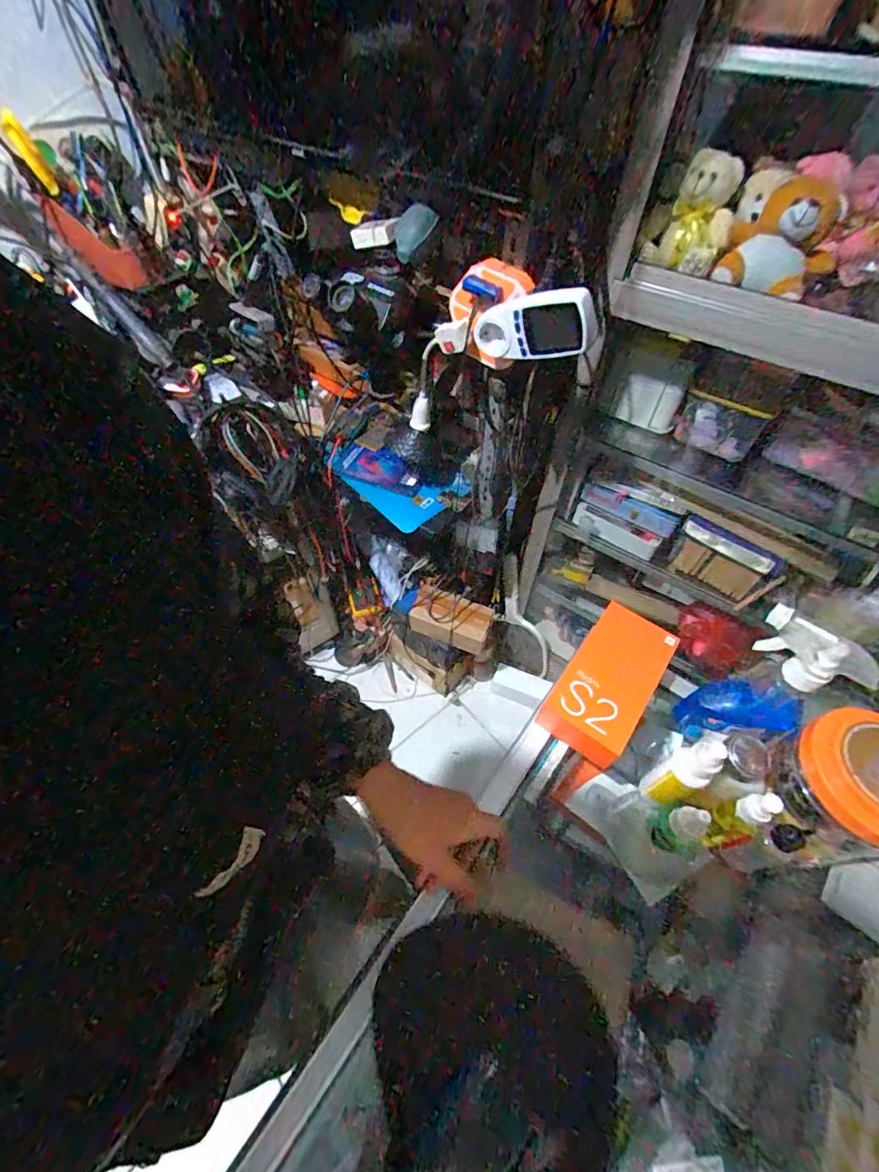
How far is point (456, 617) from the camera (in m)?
1.241
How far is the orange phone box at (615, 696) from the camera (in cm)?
55.5
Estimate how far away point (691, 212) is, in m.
0.628
